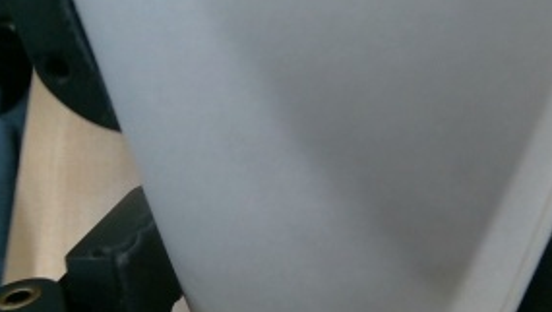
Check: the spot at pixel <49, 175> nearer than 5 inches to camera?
no

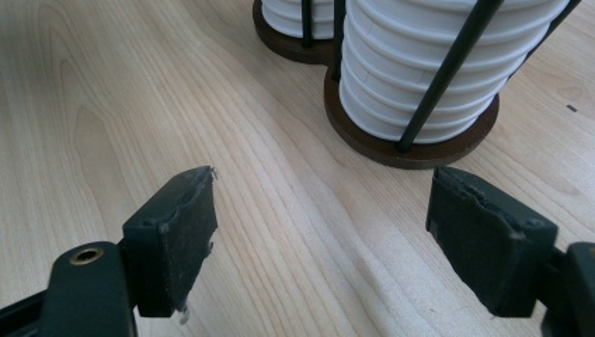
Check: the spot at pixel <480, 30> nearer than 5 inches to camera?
yes

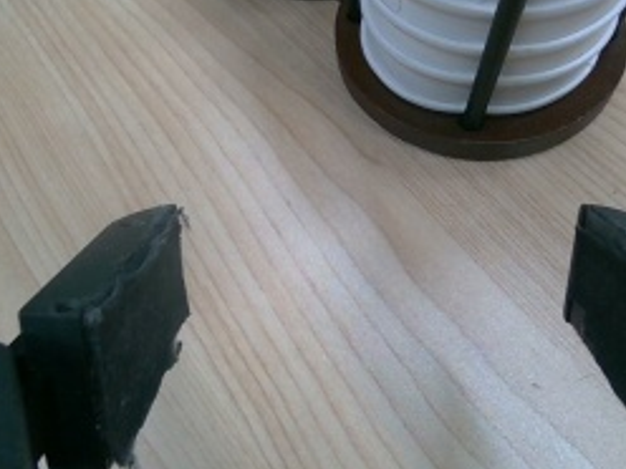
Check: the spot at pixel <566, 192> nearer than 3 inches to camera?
no

